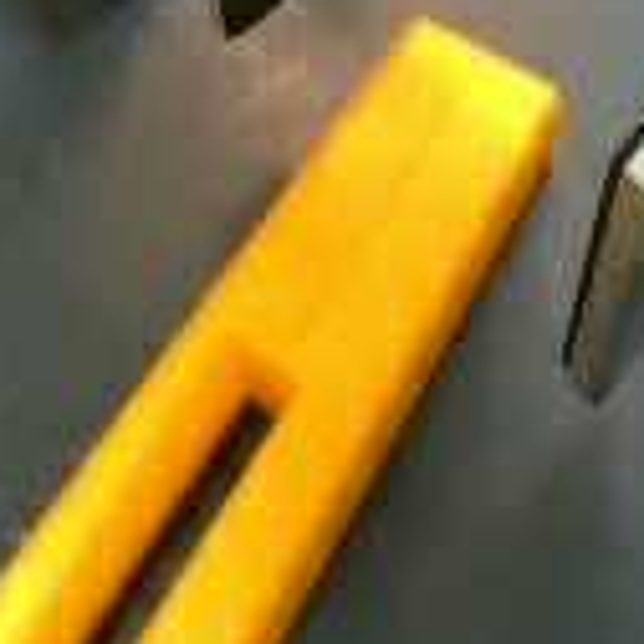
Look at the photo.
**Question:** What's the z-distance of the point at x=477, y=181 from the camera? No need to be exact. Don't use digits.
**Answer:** fifteen centimetres

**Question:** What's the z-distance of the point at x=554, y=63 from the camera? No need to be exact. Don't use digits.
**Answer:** nineteen centimetres

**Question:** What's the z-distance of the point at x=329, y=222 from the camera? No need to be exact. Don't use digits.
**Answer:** fifteen centimetres

